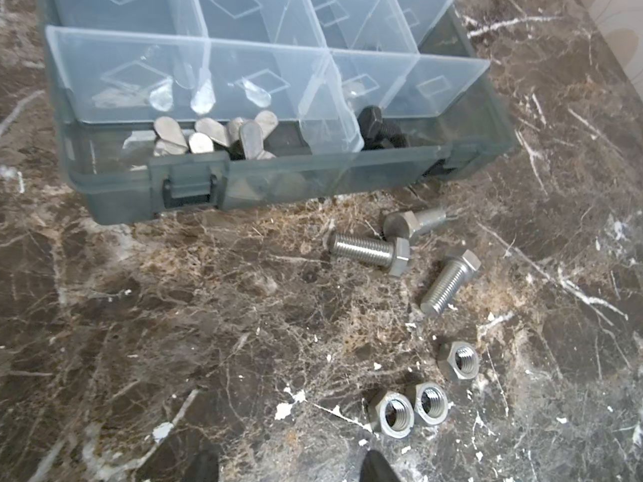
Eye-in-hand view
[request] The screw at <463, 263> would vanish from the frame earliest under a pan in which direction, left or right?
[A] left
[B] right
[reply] A
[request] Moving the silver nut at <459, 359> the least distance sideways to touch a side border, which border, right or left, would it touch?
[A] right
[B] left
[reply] A
